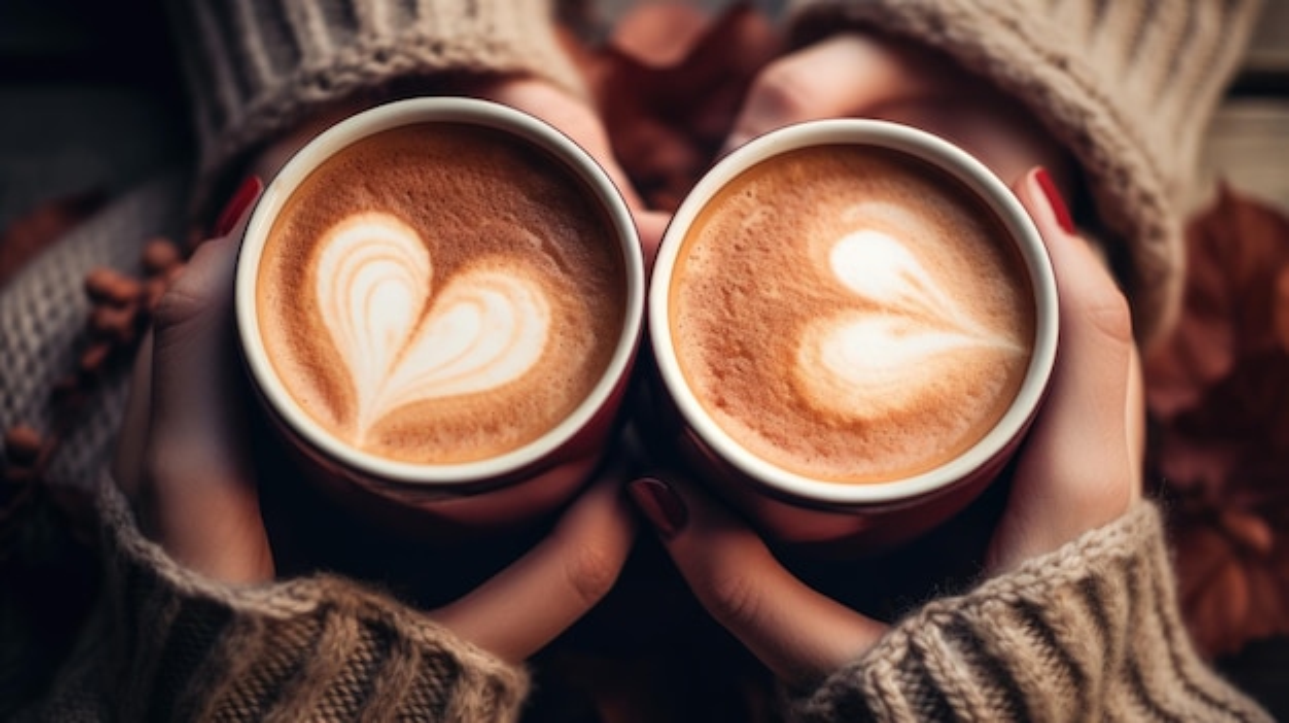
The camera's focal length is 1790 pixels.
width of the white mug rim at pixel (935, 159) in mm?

Roughly 86mm.

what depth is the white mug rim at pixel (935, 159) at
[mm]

Roughly 392mm.

